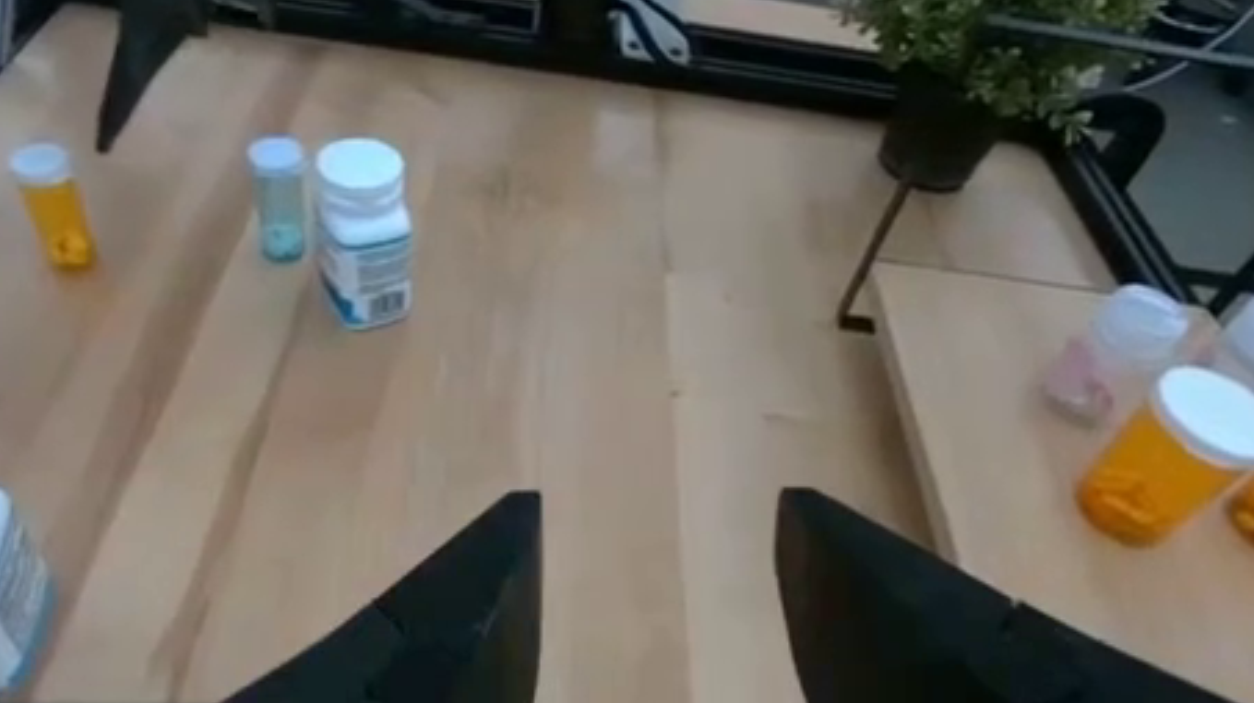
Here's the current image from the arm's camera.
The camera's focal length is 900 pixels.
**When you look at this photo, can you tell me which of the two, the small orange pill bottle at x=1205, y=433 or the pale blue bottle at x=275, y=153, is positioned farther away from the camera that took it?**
the pale blue bottle

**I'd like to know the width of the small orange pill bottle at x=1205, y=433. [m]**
0.043 m

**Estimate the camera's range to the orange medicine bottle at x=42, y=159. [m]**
0.410 m

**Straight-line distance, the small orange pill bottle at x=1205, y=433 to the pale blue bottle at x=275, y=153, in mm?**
414 mm

